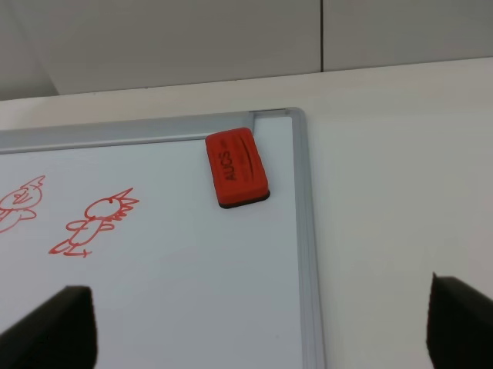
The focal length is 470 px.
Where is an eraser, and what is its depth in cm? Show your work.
Location: (239, 173)
Edges: (212, 173), (261, 161)
Size in pixels = sqrt((261 - 212)^2 + (173 - 161)^2) = 50 px
True size: about 5.6 cm
Depth = focal length * true size / size in pixels = 470 * 5.6 / 50 = 52.6 cm
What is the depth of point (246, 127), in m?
0.563
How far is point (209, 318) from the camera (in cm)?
41.6
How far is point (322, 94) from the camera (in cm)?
63.0
